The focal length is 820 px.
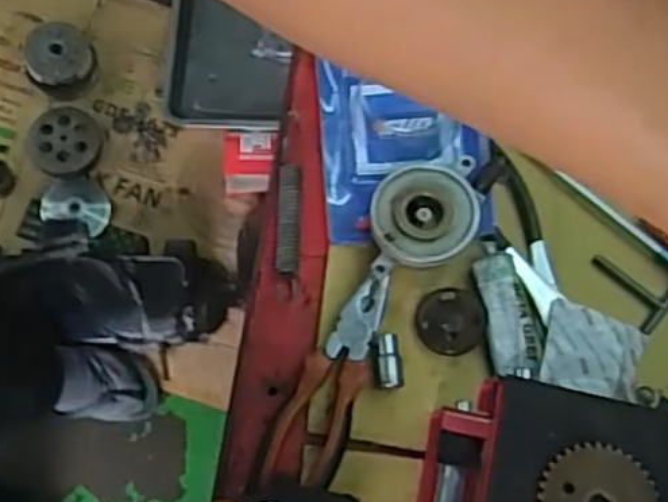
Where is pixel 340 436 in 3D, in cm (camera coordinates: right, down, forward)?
(0.4, 13.2, 58.3)

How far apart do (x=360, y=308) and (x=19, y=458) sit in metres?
0.836

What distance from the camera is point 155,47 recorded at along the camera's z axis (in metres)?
1.470

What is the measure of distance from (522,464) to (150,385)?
2.935ft

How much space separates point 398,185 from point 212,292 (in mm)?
751

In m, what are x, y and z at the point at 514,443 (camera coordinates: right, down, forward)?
(0.097, 0.104, 0.451)

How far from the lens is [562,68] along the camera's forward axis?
0.739 ft

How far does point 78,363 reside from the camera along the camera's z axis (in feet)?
3.996

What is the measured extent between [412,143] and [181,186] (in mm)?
793

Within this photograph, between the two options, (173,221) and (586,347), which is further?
(173,221)

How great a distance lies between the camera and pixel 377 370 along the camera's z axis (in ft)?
1.938

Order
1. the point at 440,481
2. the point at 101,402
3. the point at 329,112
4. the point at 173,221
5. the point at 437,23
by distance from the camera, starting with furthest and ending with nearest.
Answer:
the point at 173,221 > the point at 101,402 > the point at 329,112 > the point at 440,481 > the point at 437,23

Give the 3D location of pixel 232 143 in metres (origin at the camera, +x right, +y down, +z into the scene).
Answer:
(-0.172, -0.180, 1.388)

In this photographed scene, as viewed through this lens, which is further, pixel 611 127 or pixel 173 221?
pixel 173 221

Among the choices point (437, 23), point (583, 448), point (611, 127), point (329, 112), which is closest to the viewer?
point (437, 23)

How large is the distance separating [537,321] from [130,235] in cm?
86.6

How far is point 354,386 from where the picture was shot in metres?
0.578

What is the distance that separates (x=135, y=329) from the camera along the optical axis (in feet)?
3.990

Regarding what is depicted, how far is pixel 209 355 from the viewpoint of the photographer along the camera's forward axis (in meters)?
1.284

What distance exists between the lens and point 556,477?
1.440 feet

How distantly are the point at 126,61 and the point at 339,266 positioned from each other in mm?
955

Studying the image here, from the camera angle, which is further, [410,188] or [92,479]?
[92,479]

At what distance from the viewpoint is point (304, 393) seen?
1.908 ft
